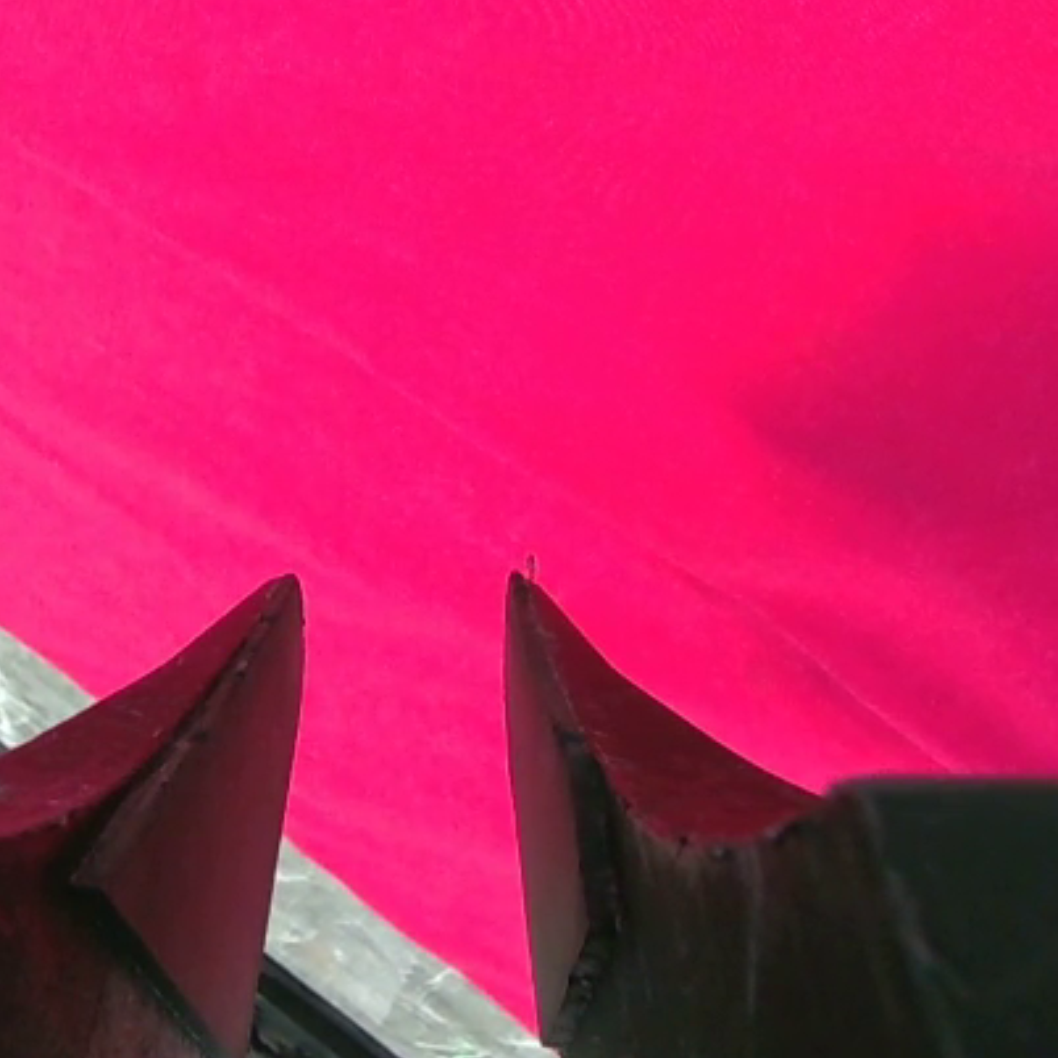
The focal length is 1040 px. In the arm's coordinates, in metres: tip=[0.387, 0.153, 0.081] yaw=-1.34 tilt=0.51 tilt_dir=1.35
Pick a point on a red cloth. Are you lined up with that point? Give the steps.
Red cloth: pixel (740, 235)
Spot straight below the gripper: (561, 390)
Error right in the image: about 0.027 m
Error up in the image: about 0.037 m
Image right, in the arm's axes = (cos(yaw), sin(yaw)) = (cos(-1.34), sin(-1.34)) = (0.229, -0.973)
Image up, in the arm's axes = (-sin(yaw), cos(yaw)) = (0.973, 0.229)
Move = error right * image right + error up * image up = 0.027 * (0.229, -0.973) + 0.037 * (0.973, 0.229) = (0.042, -0.018) m
Target = tip + move = (0.387, 0.153) + (0.042, -0.018) = (0.429, 0.135) m
Length of the move = sqrt(0.042^2 + (-0.018)^2) = 0.046 m
Lined up (within 0.02 m)? 0.046 >= 0.02, so no
